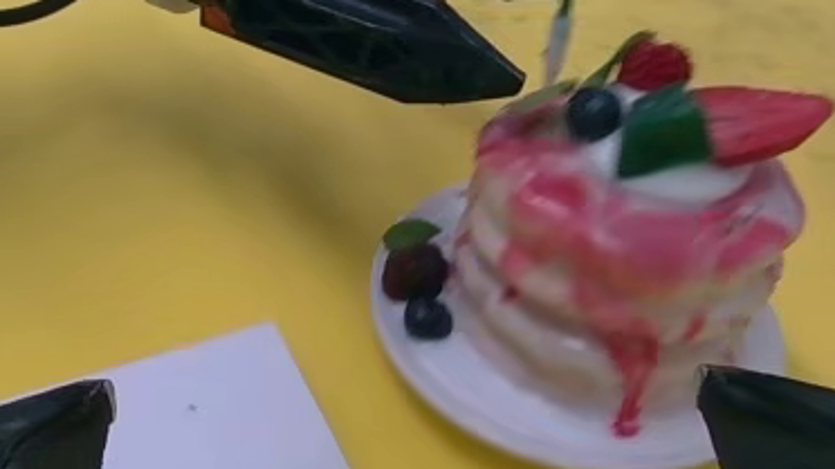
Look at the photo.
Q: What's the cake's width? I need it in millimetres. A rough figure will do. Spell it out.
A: Eighty millimetres
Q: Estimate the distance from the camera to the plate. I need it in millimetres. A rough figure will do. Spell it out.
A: Two hundred thirty-six millimetres
